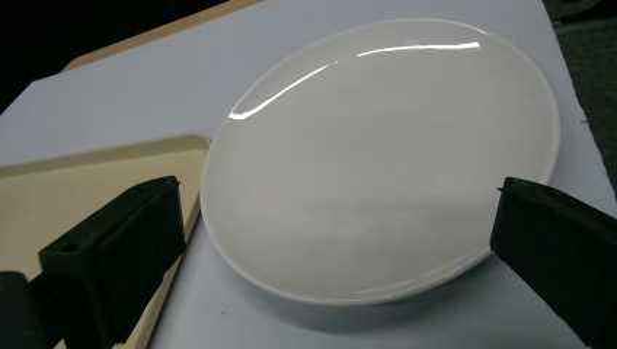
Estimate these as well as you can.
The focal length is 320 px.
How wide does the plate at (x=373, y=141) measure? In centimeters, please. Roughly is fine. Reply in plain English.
19cm or so.
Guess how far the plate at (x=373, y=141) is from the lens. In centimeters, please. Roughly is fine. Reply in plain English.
I'd say 19cm.
